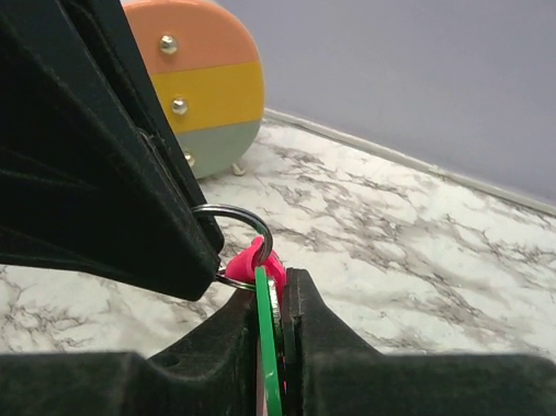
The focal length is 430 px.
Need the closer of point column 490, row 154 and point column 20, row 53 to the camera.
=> point column 20, row 53
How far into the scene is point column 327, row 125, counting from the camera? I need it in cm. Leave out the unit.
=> 79.1
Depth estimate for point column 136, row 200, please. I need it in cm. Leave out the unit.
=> 8.8
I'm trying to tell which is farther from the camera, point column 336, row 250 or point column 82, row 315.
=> point column 336, row 250
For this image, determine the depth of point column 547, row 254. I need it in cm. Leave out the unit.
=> 52.2
